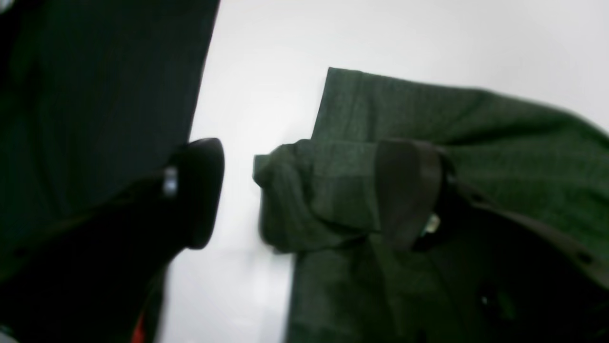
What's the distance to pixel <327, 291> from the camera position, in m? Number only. 0.154
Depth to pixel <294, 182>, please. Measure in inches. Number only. 6.2
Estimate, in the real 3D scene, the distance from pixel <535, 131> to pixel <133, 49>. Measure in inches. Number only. 11.3
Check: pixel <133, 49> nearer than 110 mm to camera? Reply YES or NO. NO
